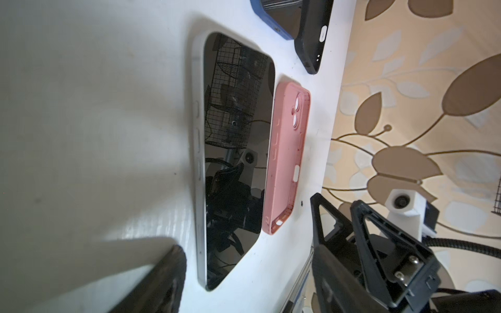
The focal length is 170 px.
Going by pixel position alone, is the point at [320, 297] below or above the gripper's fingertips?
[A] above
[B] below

[B] below

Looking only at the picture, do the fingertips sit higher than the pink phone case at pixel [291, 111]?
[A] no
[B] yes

[A] no

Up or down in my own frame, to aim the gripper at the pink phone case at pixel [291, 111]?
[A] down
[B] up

[B] up

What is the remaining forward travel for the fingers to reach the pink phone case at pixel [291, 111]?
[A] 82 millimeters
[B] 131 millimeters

[B] 131 millimeters

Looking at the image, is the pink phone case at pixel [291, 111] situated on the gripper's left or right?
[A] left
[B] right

[B] right

